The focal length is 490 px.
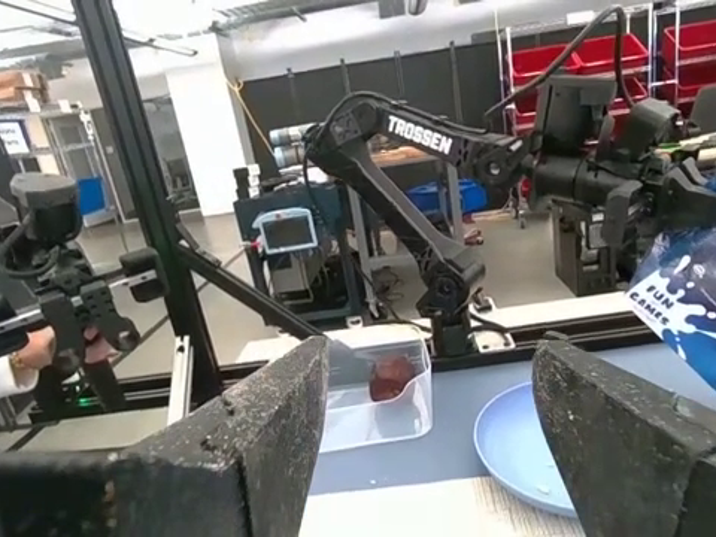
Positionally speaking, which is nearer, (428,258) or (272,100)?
(428,258)

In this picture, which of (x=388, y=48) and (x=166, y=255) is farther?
(x=388, y=48)

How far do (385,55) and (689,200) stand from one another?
4108 mm

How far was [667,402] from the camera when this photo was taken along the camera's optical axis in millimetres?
69

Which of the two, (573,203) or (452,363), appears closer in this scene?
(573,203)

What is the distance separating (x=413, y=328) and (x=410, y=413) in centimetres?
17.6

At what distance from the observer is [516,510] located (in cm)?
41.6

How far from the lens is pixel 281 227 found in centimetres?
264.6

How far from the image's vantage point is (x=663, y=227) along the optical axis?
0.449 m

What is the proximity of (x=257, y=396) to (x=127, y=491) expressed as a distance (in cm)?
3.7

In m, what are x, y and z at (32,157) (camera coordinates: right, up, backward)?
(-2.418, 0.826, -3.650)

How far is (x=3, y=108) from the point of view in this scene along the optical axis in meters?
3.515

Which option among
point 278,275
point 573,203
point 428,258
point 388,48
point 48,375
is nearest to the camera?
point 573,203

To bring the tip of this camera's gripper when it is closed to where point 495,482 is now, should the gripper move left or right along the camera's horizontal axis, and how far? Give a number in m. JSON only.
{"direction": "right", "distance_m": 0.117}

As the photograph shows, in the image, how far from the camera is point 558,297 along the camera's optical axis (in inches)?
108.83

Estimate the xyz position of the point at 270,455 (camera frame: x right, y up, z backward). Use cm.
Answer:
(-1.2, -2.6, -6.8)

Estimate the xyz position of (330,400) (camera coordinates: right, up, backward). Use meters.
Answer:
(-0.036, -0.177, -0.645)

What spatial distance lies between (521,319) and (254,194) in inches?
89.07

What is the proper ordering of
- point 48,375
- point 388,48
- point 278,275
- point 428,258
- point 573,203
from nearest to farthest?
point 573,203, point 428,258, point 48,375, point 278,275, point 388,48

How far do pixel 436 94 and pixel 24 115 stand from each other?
10.212ft

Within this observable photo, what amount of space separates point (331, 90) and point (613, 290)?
281.8 cm

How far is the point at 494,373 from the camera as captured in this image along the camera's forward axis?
63.4 centimetres

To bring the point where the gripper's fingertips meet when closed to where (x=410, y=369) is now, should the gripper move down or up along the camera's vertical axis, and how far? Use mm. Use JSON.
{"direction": "down", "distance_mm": 106}

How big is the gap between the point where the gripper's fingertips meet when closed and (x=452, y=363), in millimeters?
574

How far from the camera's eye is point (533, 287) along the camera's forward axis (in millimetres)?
2975

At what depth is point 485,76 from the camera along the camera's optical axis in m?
3.782

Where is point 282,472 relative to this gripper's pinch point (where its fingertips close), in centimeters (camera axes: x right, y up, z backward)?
(-2.7, -1.2, 3.5)
